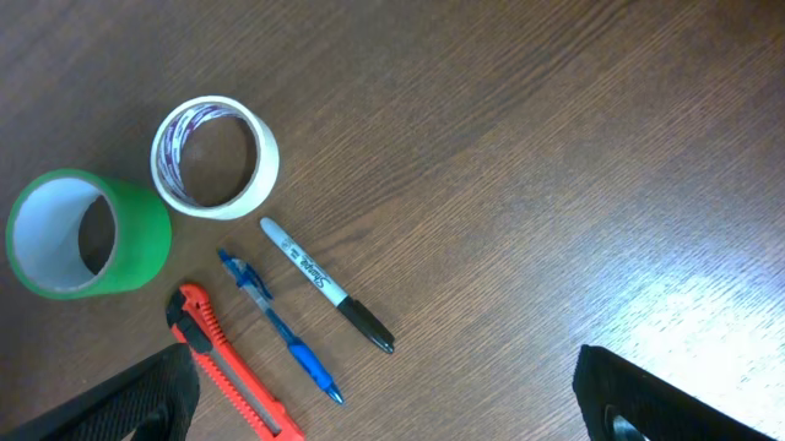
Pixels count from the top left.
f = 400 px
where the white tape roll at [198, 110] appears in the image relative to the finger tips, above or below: above
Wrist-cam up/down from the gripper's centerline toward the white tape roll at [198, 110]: up
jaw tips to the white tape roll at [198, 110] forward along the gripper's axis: 24cm
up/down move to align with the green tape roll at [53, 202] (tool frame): down 4cm
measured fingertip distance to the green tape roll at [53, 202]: 32cm
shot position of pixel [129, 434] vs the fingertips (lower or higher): lower
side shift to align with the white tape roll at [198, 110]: left 15cm
